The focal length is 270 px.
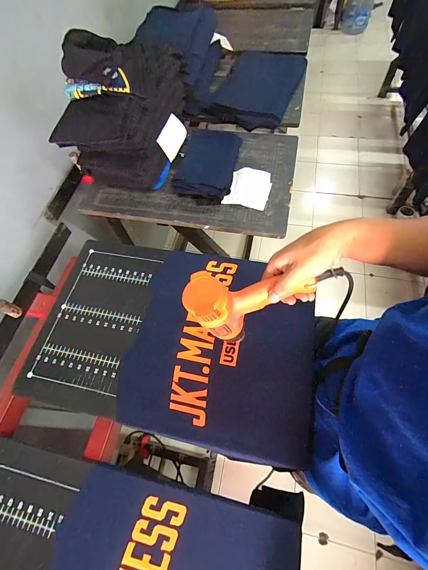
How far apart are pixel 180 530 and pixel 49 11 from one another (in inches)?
61.29

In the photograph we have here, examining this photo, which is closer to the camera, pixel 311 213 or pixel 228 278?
pixel 228 278

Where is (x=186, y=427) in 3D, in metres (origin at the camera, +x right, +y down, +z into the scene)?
(-0.052, 0.267, 0.512)

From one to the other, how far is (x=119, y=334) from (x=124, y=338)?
0.015 metres

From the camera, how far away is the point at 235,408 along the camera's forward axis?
0.527 meters

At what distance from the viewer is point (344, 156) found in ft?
6.973

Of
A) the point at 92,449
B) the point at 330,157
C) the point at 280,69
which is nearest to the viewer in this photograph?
the point at 92,449

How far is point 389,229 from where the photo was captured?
356 mm

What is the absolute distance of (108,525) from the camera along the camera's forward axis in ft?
1.512

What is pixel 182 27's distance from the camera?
1042 millimetres

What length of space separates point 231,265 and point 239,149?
0.433m

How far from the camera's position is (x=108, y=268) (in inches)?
27.29

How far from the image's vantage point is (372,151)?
2.139 meters

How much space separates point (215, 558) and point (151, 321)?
0.419m

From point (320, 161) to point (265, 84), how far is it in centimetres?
124.4

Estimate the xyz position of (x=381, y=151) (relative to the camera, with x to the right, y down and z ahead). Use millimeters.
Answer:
(1308, -1047, 2133)

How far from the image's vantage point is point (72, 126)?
65.0 cm

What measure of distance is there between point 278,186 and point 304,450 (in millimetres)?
650

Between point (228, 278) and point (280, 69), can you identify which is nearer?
point (228, 278)

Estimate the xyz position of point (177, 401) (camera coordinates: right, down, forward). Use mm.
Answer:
(-72, 228, 535)

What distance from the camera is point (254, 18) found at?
4.266 ft

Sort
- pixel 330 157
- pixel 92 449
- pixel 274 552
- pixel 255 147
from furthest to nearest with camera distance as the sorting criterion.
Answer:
pixel 330 157
pixel 255 147
pixel 92 449
pixel 274 552
